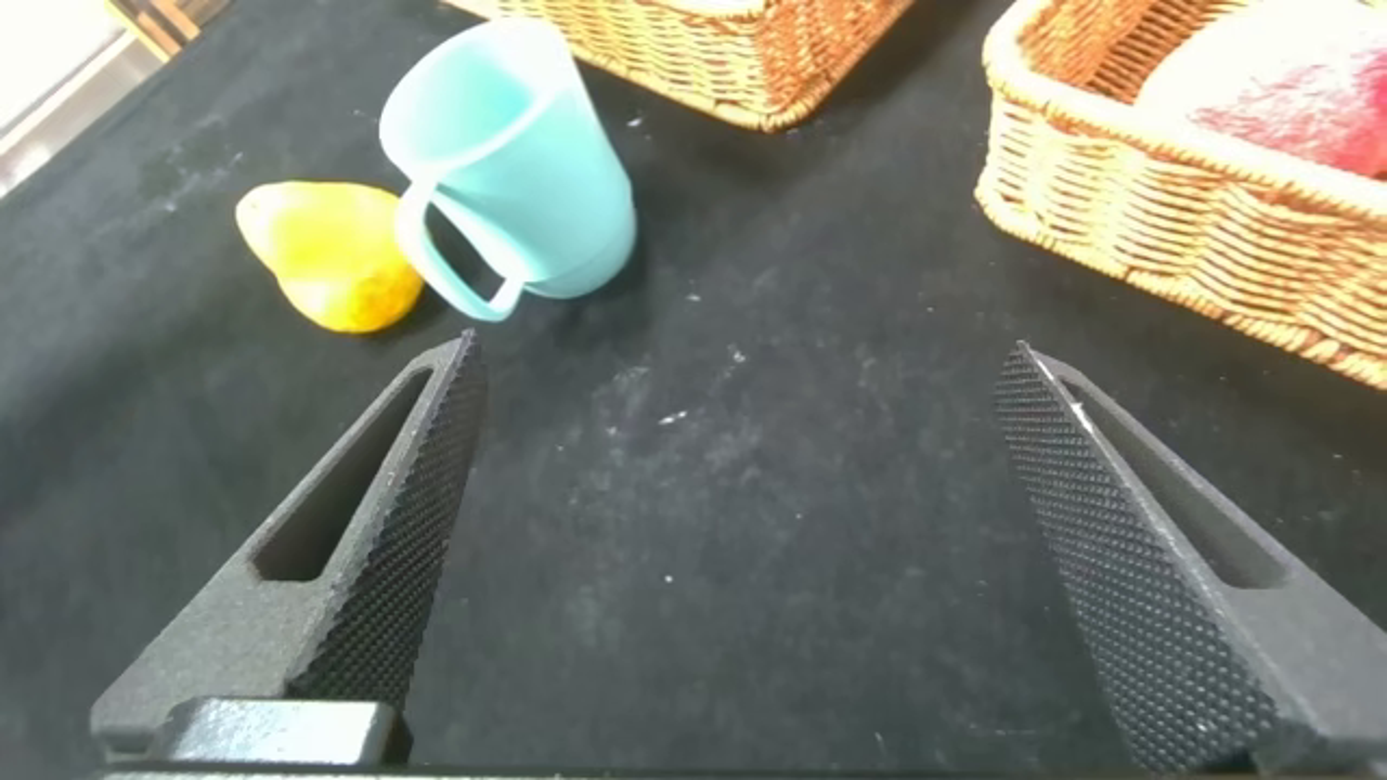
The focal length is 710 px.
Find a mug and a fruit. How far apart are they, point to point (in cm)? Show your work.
Mug: at (521, 161), depth ≈ 25.6 cm
Fruit: at (328, 248), depth ≈ 31.9 cm
Gap across the image ≈ 10.5 cm
Depth gap = 31.9 - 25.6 = 6.3 cm
Total distance = sqrt(gap across the image^2 + depth gap^2) = sqrt(10.5^2 + 6.3^2) = 12.2 cm
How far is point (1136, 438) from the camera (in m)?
0.09
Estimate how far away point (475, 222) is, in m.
0.28
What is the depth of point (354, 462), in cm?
9.7
